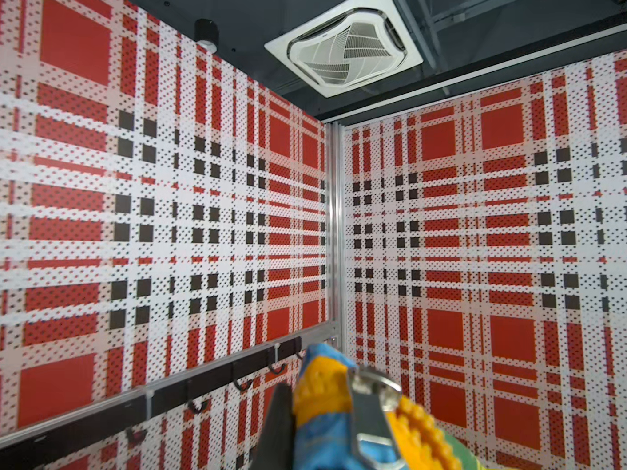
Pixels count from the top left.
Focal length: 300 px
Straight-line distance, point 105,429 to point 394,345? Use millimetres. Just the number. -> 560
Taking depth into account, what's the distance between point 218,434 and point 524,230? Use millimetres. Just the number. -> 636
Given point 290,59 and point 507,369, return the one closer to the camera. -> point 507,369
